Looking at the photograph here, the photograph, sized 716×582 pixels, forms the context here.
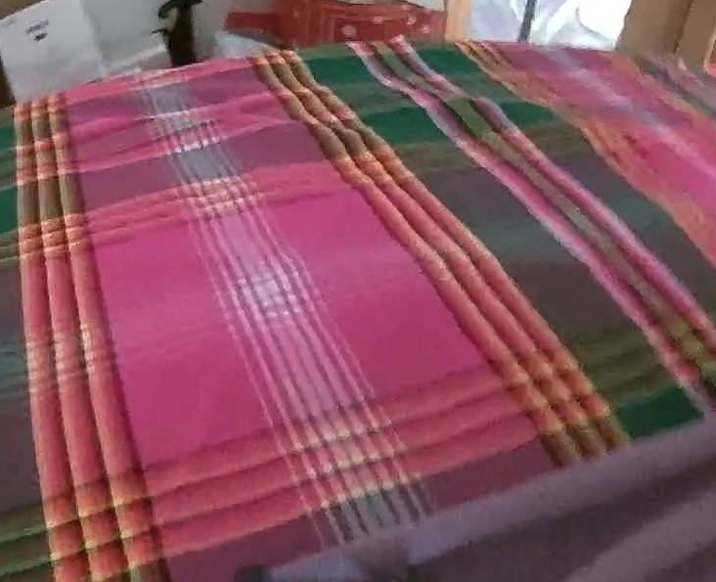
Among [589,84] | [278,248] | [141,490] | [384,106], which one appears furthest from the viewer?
[589,84]

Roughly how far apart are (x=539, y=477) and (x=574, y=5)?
1.976 m

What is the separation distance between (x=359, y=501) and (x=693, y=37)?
6.186 feet

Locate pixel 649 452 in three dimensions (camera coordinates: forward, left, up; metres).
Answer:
(0.153, -0.083, -0.042)

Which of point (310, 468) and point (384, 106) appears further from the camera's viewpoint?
point (384, 106)

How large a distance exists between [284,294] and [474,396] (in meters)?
0.073

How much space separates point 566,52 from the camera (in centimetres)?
43.2

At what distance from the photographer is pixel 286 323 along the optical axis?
19.7 centimetres

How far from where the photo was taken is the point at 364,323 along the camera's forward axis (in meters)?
0.200

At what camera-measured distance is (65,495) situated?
0.478 feet

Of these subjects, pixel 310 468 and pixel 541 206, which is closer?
pixel 310 468

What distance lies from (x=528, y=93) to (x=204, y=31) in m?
0.952

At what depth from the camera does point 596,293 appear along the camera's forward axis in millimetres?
222

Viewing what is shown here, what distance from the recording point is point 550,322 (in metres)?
0.208

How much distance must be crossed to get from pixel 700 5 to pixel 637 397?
5.916ft

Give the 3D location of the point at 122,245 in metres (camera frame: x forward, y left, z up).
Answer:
(0.224, 0.091, 0.021)

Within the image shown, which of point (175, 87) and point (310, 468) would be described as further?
point (175, 87)

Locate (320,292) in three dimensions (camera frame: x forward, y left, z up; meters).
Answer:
(0.209, 0.013, -0.001)

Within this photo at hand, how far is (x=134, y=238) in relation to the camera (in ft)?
0.747

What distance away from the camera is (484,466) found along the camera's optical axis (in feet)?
0.536

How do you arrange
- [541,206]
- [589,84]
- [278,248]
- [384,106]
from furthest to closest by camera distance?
1. [589,84]
2. [384,106]
3. [541,206]
4. [278,248]

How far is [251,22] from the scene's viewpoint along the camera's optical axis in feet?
3.662

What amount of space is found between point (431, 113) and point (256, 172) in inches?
4.29
